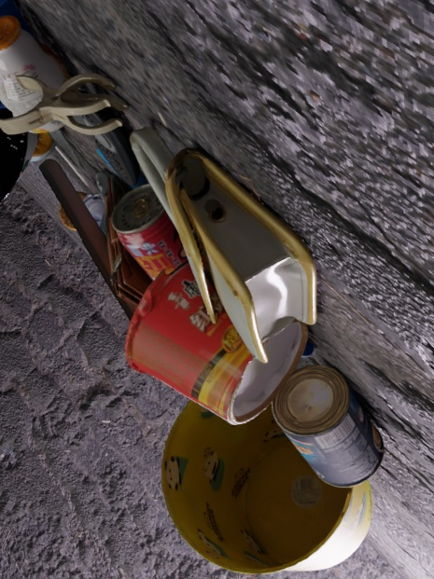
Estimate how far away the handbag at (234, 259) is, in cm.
63.3
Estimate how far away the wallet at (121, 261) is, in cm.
86.1
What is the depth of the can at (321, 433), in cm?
81.1
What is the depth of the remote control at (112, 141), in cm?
74.5
